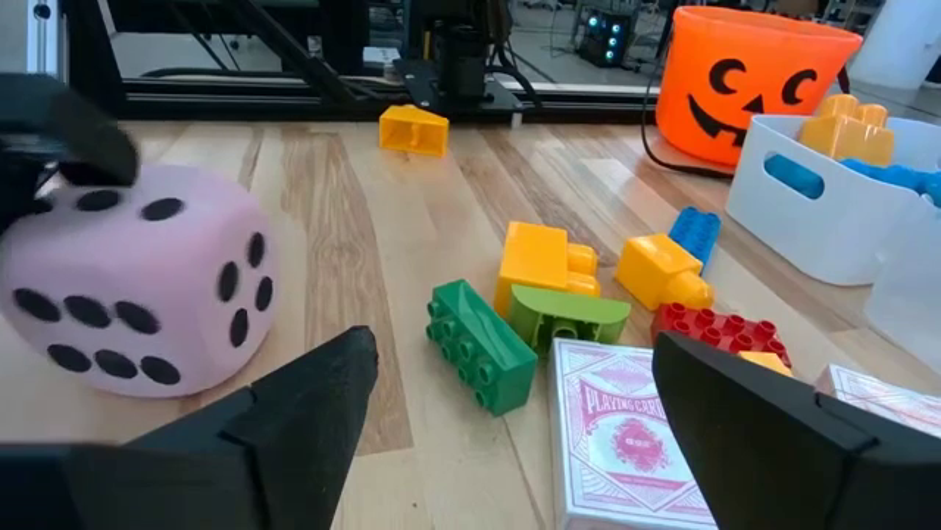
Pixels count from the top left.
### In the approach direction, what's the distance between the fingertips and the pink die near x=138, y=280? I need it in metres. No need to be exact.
roughly 0.06 metres

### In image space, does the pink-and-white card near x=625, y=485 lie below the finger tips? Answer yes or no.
yes

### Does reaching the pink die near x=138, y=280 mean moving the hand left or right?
left

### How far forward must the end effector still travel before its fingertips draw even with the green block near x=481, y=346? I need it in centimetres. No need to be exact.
roughly 9 centimetres

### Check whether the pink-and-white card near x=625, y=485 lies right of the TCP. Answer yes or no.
yes

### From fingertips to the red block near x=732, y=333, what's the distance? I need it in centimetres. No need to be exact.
roughly 20 centimetres

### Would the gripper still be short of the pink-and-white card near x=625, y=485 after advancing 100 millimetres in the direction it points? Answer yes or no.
no

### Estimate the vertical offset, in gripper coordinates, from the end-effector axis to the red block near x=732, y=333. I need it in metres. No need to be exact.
0.07 metres down

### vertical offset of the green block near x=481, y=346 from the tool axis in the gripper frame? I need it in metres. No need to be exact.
0.05 metres down

